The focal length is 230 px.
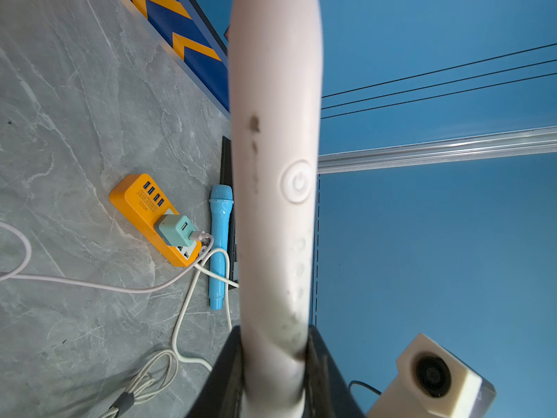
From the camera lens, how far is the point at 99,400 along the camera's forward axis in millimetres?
291

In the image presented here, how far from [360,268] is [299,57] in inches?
27.42

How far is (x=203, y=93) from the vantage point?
1.581ft

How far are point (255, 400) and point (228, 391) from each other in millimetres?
20

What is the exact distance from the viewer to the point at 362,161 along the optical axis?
2.394 ft

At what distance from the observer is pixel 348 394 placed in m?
0.063

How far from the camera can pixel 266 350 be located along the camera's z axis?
7.3 centimetres

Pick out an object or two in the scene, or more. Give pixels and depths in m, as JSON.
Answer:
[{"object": "round button", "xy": [298, 181], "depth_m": 0.060}]

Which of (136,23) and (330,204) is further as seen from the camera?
(330,204)

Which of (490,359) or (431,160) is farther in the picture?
(431,160)

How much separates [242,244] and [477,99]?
2.150 feet

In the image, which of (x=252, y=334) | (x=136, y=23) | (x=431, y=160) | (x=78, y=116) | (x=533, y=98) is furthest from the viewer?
(x=431, y=160)

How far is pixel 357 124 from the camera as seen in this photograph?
0.611 m

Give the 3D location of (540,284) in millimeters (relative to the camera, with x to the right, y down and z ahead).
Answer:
(584, 157, 533)

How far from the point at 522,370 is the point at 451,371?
2.006ft

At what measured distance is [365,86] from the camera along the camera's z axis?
490mm

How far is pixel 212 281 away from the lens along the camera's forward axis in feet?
1.535

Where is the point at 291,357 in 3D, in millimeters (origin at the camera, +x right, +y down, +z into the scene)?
(4, 44, 75)
